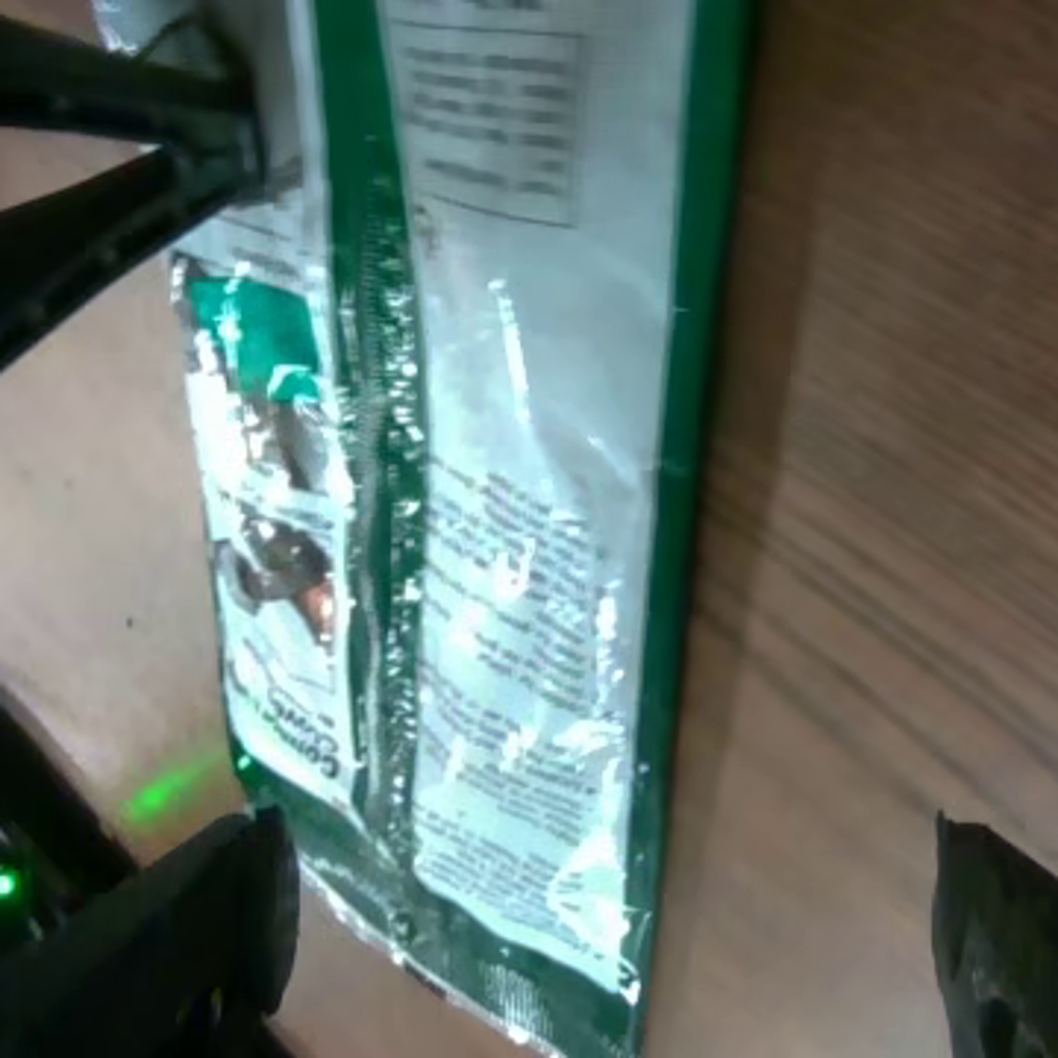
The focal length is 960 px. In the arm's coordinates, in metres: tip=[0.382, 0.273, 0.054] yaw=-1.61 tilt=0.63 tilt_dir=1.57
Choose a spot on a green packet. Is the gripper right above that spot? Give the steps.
Green packet: at (448, 307)
Where the gripper would land: (843, 620)
Error right in the image ≈ -0.072 m
Error up in the image ≈ 0.036 m
Image right, in the arm's axes = (cos(yaw), sin(yaw)) = (cos(-1.61), sin(-1.61)) = (-0.039, -0.999)
Image up, in the arm's axes = (-sin(yaw), cos(yaw)) = (0.999, -0.039)
Move = error right × image right + error up × image up = -0.072 × (-0.039, -0.999) + 0.036 × (0.999, -0.039) = (0.039, 0.071) m
New position = tip + move = (0.382, 0.273) + (0.039, 0.071) = (0.421, 0.344) m
Distance to move = √(0.039² + 0.071²) = 0.081 m
Lined up (within 0.02 m)? 0.081 ≥ 0.02, so no
